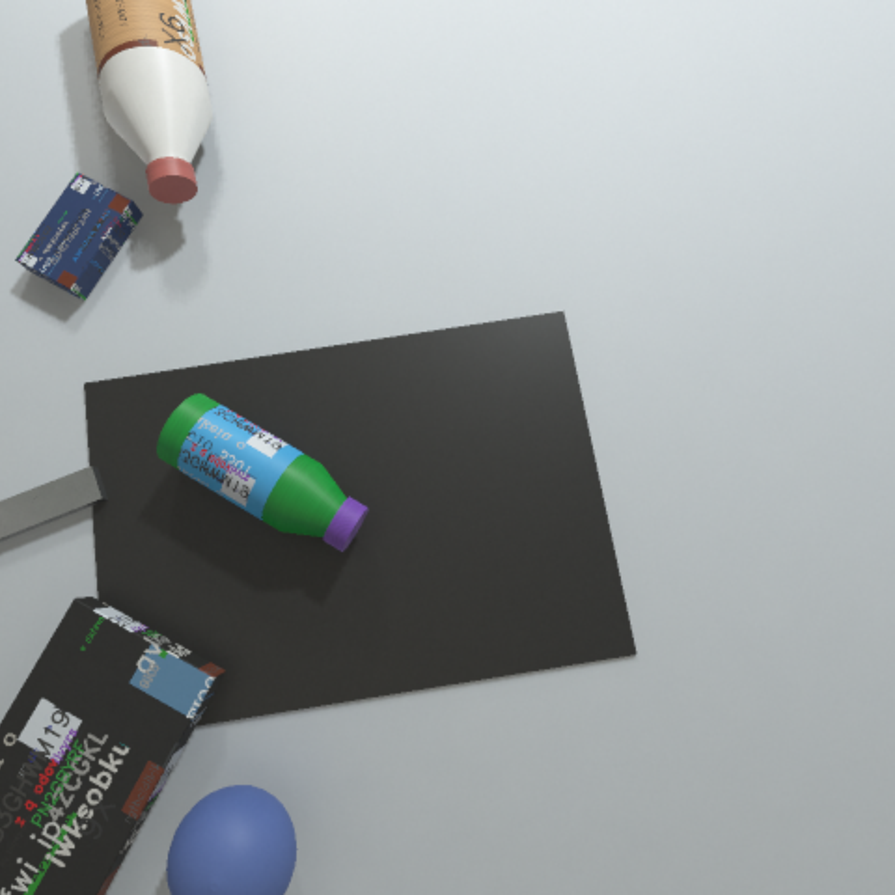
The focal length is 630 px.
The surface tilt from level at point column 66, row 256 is 0°.
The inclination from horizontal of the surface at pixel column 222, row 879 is 9°.
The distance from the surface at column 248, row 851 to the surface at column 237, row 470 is 7.6 in.
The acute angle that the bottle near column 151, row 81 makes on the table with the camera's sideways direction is 76°.
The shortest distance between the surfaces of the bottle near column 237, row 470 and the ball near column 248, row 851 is 5.3 in.
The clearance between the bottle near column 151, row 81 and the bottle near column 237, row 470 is 5.4 in.
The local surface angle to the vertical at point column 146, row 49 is 77°.
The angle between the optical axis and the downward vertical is 11°.
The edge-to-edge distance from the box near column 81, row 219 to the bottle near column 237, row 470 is 4.7 in.
